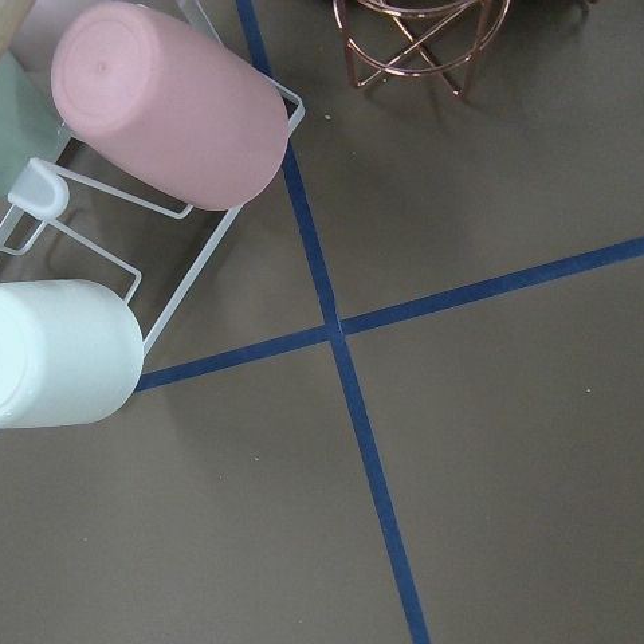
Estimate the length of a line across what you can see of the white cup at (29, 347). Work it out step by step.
True size: about 6.0 cm
Endpoints: (26, 282), (33, 425)
Size in the image = sqrt((33 - 26)^2 + (425 - 282)^2) = 143 px
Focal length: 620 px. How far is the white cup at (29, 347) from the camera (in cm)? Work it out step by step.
Distance = focal length * true size / size in the image = 620 * 6.0 / 143 = 26.0 cm
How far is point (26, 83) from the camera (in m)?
0.315
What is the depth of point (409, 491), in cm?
36.5
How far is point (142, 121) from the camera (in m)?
0.247
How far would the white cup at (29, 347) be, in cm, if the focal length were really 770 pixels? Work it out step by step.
Distance = focal length * true size / size in the image = 770 * 6.0 / 143 = 32.3 cm
